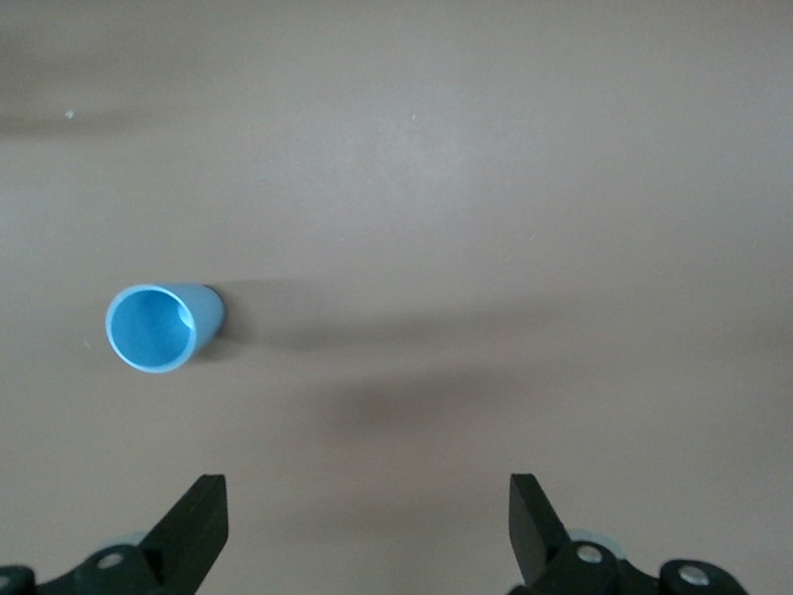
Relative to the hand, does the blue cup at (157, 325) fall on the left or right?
left
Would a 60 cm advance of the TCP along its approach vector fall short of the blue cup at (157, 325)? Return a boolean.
false
